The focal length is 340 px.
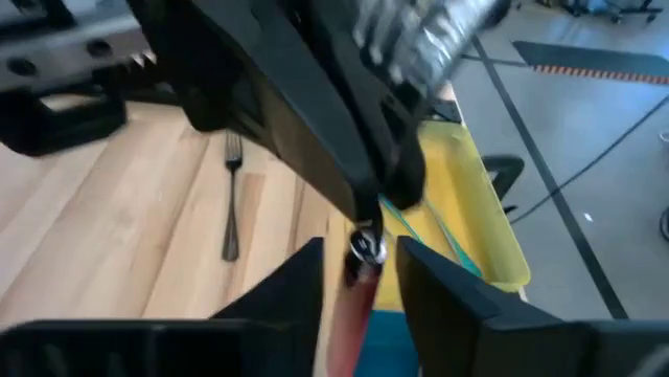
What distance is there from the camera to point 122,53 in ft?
0.323

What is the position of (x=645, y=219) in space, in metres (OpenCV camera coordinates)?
(1.558, 0.143, 1.669)

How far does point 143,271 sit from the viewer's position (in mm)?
368

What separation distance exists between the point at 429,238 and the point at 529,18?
3680 mm

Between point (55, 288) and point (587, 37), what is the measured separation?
13.159 ft

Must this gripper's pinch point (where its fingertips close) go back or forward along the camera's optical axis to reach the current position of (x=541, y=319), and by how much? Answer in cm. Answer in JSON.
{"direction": "back", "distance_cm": 5.1}

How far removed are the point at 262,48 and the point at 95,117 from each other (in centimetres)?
8.3

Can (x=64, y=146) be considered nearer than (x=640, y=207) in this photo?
Yes

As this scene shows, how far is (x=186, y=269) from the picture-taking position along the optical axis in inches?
14.80

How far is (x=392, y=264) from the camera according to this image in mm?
411

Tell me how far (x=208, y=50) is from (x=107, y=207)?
1.355 ft

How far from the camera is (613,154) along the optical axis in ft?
6.526

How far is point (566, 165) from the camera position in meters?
1.874

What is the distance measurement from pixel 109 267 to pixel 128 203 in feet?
0.290

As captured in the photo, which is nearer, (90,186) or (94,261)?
(94,261)

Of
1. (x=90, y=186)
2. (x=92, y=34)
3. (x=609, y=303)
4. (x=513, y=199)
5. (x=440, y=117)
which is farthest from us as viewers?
(x=513, y=199)

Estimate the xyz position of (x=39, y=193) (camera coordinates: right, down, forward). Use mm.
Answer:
(-364, 3, 416)

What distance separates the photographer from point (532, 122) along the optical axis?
212.2cm

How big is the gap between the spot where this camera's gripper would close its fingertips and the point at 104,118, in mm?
100

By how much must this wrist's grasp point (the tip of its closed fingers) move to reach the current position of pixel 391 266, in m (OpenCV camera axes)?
(0.060, 0.073, 0.300)

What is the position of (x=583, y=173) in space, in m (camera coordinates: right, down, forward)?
(1.386, -0.095, 1.851)

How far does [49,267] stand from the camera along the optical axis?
1.176ft

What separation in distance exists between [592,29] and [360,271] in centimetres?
419.0

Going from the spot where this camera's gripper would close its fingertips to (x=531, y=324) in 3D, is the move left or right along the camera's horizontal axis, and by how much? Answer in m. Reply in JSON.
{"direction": "right", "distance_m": 0.023}

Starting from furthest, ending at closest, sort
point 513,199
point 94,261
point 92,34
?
point 513,199
point 94,261
point 92,34

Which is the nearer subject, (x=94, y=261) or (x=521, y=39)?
(x=94, y=261)

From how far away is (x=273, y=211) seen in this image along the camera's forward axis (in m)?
0.441
